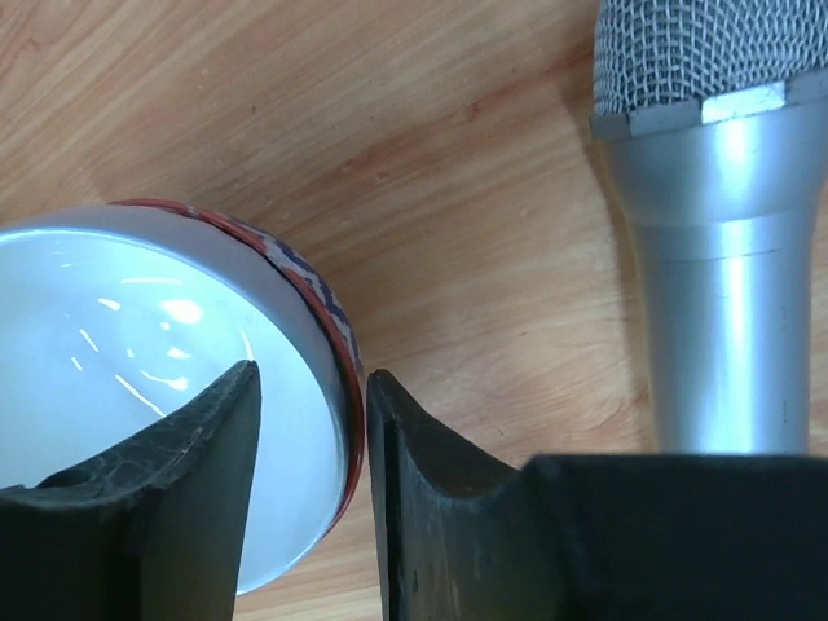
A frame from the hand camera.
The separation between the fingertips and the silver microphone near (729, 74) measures 11.1 cm.
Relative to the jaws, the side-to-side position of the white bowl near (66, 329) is 7.6 cm left.
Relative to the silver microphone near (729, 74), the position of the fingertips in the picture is lower.
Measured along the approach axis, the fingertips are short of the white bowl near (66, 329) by 2.1 cm.
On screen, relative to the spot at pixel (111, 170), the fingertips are lower.
